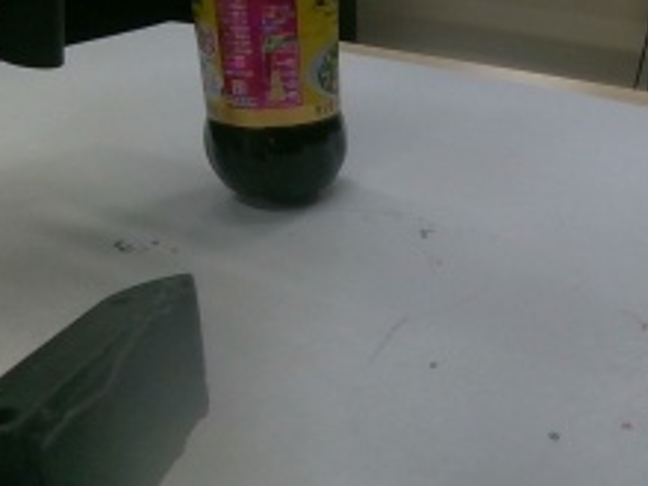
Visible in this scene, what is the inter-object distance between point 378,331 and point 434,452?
58 millimetres

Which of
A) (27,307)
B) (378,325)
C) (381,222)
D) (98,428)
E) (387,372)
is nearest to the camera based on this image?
(98,428)

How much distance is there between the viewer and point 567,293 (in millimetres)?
232

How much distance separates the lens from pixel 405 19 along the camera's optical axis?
1.672 meters

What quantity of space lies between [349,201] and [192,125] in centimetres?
15.8

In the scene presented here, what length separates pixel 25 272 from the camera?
0.288 m

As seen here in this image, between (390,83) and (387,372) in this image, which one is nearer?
(387,372)

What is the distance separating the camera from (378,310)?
9.32 inches

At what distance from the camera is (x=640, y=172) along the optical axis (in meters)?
0.315

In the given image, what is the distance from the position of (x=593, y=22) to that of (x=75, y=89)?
123.6 cm

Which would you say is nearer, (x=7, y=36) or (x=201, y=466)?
(x=201, y=466)

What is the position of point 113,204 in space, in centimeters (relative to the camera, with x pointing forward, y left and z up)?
(33.6, 10.0, 1.8)

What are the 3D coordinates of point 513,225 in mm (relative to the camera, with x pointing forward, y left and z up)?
(280, -86, 8)

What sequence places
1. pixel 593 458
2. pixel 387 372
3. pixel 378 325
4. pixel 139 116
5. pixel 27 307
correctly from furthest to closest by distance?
pixel 139 116 → pixel 27 307 → pixel 378 325 → pixel 387 372 → pixel 593 458

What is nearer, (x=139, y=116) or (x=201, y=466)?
(x=201, y=466)

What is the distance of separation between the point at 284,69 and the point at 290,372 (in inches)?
5.28

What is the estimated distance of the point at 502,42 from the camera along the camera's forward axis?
1539mm

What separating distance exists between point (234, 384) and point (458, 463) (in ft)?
0.255

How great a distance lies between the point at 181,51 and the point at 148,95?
0.412 feet

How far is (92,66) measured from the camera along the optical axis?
575 mm

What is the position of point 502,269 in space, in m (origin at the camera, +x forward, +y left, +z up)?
(0.250, -0.072, -0.011)

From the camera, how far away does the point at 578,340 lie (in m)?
0.209

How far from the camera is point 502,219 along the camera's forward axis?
286 millimetres
